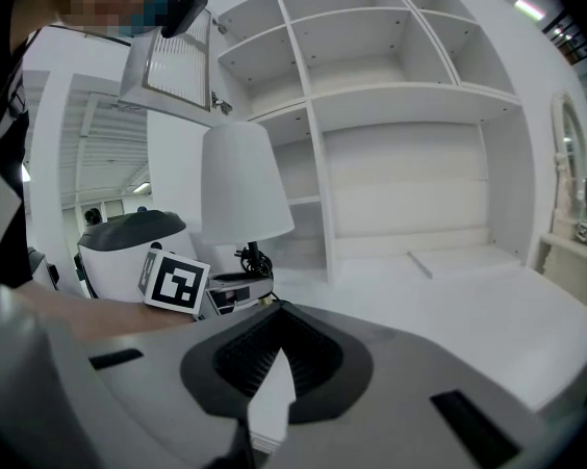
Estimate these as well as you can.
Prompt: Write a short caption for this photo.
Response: Gripper facing white shelving and a desk

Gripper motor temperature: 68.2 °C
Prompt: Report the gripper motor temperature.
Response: The gripper motor temperature is 68.2 °C.

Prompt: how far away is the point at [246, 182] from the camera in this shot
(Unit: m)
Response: 0.200

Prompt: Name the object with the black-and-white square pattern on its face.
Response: It is a fiducial marker, like an ArUco or AprilTag.

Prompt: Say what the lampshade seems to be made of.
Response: White fabric or plastic

